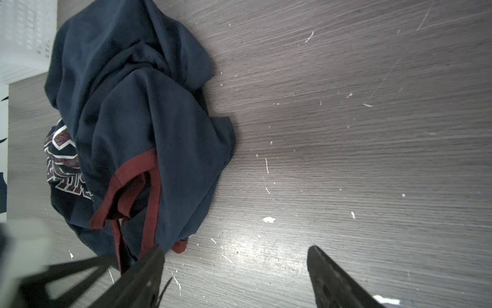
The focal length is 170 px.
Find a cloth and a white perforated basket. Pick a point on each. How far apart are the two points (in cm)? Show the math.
Cloth: pixel (106, 74), depth ≈ 20.4 cm
White perforated basket: pixel (33, 34), depth ≈ 33.5 cm
Offset in the image plane ≈ 27.6 cm
Depth offset = 33.5 − 20.4 = 13.1 cm
Straight-line distance = √(offset in the image plane² + depth offset²) = √(27.6² + 13.1²) = 30.6 cm
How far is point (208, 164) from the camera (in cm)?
19.2
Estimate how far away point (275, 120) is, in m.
0.195
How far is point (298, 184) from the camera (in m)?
0.183
